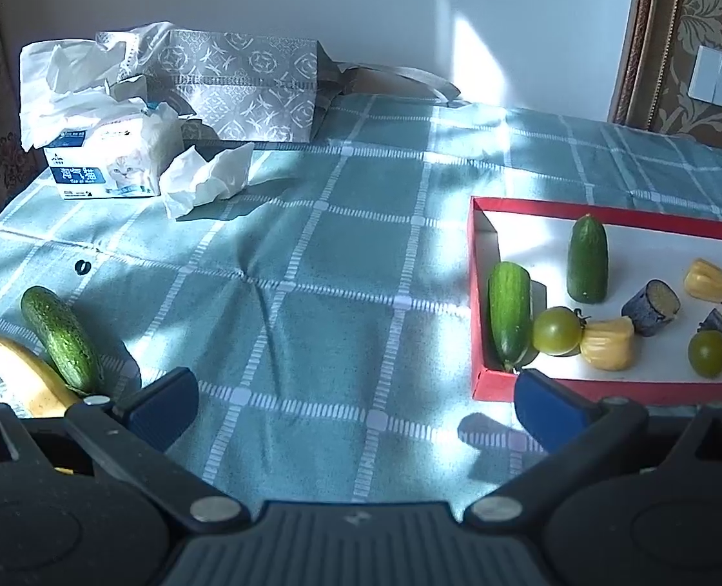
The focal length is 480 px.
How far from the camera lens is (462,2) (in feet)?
2.117

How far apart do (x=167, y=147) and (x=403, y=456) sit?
0.383 metres

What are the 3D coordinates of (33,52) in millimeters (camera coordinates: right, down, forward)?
(-341, -242, 366)

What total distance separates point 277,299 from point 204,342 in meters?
0.065

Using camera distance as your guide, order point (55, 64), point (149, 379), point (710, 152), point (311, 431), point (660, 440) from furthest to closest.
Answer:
point (710, 152) → point (55, 64) → point (149, 379) → point (311, 431) → point (660, 440)

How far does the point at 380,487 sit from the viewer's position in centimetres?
25.6

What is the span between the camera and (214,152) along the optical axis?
1.674ft

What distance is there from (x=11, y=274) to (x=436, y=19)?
2.286 ft

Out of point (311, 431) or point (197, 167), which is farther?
point (197, 167)

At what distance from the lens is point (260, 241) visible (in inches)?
16.07

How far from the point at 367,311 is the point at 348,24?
57.7 centimetres

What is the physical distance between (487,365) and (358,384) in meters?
0.084

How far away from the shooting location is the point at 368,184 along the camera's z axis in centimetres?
47.0

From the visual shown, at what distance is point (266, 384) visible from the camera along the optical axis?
0.308 meters

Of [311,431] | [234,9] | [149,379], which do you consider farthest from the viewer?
[234,9]

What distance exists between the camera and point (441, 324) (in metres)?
0.346

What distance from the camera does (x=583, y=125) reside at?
0.587 m

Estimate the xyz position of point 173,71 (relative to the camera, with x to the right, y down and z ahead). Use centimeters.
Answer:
(-21.7, -25.2, 48.2)

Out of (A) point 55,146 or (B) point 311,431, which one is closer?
(B) point 311,431

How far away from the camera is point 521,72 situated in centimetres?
70.8

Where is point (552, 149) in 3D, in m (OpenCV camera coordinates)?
(0.233, -0.171, 0.532)

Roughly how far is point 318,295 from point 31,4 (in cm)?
97.6

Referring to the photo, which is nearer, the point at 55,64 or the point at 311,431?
the point at 311,431
